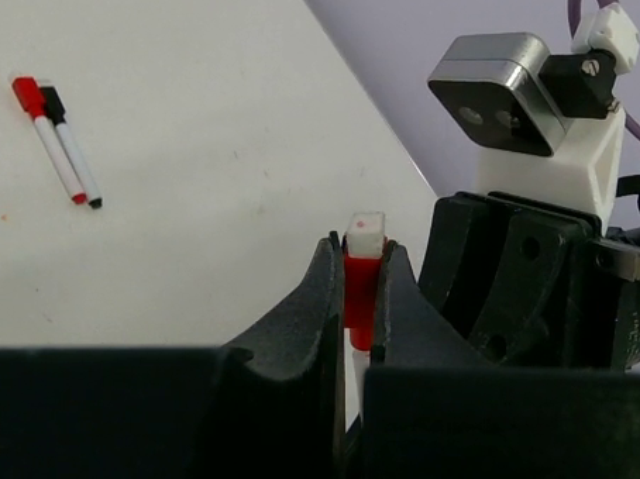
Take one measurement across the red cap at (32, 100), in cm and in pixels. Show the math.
True span ≈ 3.3 cm
Edges: (18, 76), (40, 114)
Span in pixels = √((40 - 18)² + (114 - 76)²) = 44 px
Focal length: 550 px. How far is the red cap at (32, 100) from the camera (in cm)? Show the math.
Depth = focal length × true span / span in pixels = 550 × 3.3 / 44 = 41.2 cm
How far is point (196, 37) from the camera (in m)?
0.592
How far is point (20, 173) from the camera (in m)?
0.385
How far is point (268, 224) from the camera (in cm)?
52.9
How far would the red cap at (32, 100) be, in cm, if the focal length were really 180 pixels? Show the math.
Depth = focal length × true span / span in pixels = 180 × 3.3 / 44 = 13.5 cm
